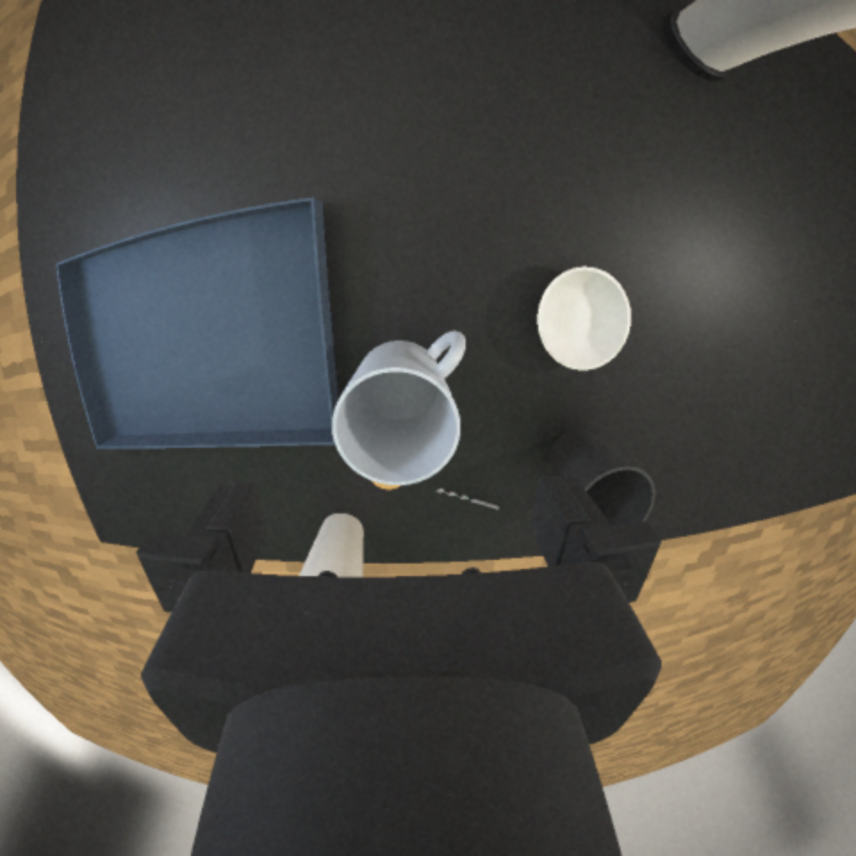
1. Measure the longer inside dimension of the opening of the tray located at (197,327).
Approx. 0.28 m.
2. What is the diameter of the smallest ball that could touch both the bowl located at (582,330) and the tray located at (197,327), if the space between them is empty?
Approx. 0.17 m.
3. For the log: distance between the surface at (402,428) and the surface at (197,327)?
Approx. 0.22 m.
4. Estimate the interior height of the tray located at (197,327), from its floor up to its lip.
Approx. 0.03 m.
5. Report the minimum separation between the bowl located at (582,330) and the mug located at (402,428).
Approx. 0.07 m.
